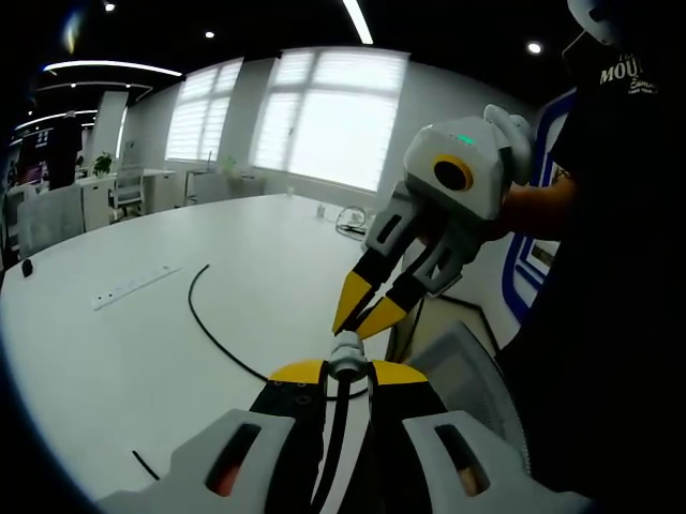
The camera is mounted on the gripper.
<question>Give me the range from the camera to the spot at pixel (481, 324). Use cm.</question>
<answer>208.8 cm</answer>
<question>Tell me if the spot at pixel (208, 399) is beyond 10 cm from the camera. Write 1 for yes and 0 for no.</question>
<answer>1</answer>
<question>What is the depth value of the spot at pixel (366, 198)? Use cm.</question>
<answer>235.1 cm</answer>
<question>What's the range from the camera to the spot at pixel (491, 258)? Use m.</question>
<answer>2.127 m</answer>
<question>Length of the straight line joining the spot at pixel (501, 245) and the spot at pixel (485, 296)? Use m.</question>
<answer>0.626 m</answer>
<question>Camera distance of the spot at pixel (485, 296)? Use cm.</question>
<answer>227.5 cm</answer>
